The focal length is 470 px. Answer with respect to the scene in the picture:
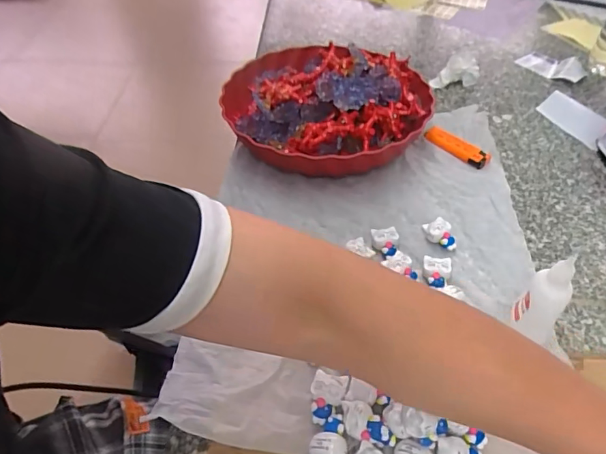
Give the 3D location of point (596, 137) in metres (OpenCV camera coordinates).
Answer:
(0.359, -0.110, 0.541)

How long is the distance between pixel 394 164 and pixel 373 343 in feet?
1.029

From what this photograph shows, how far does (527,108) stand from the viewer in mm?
608

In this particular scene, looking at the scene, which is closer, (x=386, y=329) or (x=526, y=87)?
(x=386, y=329)

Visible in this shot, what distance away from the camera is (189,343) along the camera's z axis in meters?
0.378

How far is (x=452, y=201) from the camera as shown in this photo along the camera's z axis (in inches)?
19.12

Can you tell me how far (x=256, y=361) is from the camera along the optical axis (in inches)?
14.38

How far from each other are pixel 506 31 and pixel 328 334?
80.4 centimetres

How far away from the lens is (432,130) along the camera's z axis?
0.561 m

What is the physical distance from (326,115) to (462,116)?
0.182 m

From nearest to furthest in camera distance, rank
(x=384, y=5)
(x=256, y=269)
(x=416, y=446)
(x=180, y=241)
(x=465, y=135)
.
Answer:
(x=180, y=241) < (x=256, y=269) < (x=416, y=446) < (x=465, y=135) < (x=384, y=5)

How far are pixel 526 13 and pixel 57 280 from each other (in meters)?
0.917

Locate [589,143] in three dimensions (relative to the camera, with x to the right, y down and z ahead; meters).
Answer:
(0.351, -0.103, 0.540)

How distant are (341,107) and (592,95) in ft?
1.269

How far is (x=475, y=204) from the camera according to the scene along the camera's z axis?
18.88 inches

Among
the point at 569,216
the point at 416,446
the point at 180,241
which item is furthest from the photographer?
the point at 569,216

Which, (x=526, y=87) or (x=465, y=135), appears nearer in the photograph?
(x=465, y=135)

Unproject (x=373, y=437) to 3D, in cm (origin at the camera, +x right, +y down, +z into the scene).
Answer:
(4.7, 13.9, 30.5)

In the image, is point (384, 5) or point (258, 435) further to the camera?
point (384, 5)

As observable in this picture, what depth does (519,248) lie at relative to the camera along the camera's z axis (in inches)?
17.27

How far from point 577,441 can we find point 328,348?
0.454ft

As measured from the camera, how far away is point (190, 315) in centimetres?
22.8

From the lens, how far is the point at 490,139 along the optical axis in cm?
54.1
